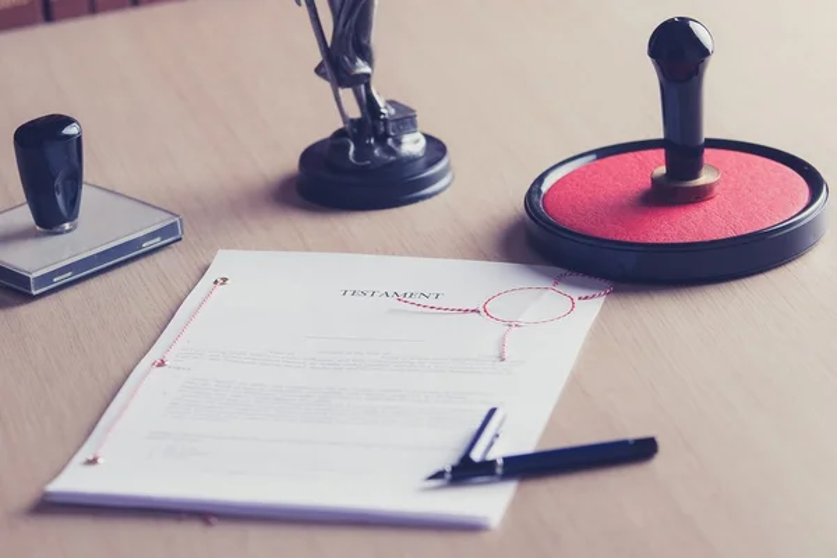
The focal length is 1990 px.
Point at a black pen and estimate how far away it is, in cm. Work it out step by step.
Position in the image: (553, 461)
Edge pixels: (427, 477), (656, 447)
Apparent size = √((656 − 427)² + (477 − 447)²) = 231 px
Actual size ≈ 10.6 cm
Depth = focal length × actual size ÷ apparent size = 1990 × 10.6 ÷ 231 = 91.3 cm
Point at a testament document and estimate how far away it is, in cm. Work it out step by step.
Position in the image: (338, 389)
Edge pixels: (49, 486), (589, 327)
Apparent size = √((589 − 49)² + (486 − 327)²) = 563 px
Actual size ≈ 28.0 cm
Depth = focal length × actual size ÷ apparent size = 1990 × 28.0 ÷ 563 = 99.0 cm
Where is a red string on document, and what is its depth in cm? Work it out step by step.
Position in the image: (519, 322)
Edge pixels: (399, 300), (611, 289)
Apparent size = √((611 − 399)² + (300 − 289)²) = 212 px
Actual size ≈ 11.3 cm
Depth = focal length × actual size ÷ apparent size = 1990 × 11.3 ÷ 212 = 106.1 cm
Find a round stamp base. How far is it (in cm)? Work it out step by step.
Position in the image: (675, 236)
Edge pixels: (528, 219), (823, 211)
Apparent size = √((823 − 528)² + (219 − 211)²) = 295 px
Actual size ≈ 16.4 cm
Depth = focal length × actual size ÷ apparent size = 1990 × 16.4 ÷ 295 = 110.6 cm
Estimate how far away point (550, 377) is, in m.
0.989
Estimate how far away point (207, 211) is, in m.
1.224
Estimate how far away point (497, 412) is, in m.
0.955
